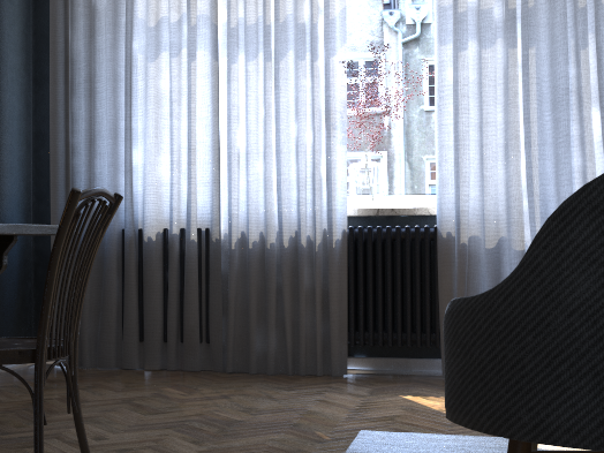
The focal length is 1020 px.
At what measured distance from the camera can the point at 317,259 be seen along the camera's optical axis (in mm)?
5099

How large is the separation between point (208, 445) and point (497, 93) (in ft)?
8.08

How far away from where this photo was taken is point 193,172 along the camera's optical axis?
17.2 ft

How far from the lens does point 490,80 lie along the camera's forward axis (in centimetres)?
498

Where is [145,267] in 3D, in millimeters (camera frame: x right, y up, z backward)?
(-817, -218, -5304)

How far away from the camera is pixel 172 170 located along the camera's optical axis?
529 cm

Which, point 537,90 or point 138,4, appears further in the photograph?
point 138,4

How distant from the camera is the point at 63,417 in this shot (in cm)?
385

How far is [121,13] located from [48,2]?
522 millimetres

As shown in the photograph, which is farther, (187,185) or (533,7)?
(187,185)

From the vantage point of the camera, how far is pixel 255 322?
5.17 meters

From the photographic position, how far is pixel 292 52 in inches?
205

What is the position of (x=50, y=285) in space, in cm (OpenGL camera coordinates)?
(-64, -15, -255)

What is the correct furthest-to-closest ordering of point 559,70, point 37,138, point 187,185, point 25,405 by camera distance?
point 37,138 > point 187,185 > point 559,70 > point 25,405

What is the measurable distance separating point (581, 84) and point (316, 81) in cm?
124

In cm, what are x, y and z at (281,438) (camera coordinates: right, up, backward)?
(-7, -72, -350)

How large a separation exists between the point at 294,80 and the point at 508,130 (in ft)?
3.53

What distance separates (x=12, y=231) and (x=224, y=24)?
2.79 m

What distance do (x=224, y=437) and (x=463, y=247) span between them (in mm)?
1905

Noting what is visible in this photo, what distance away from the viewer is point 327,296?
5.16 meters

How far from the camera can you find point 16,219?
17.8 ft

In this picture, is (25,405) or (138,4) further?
(138,4)

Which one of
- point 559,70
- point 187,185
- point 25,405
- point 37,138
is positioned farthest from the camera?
point 37,138
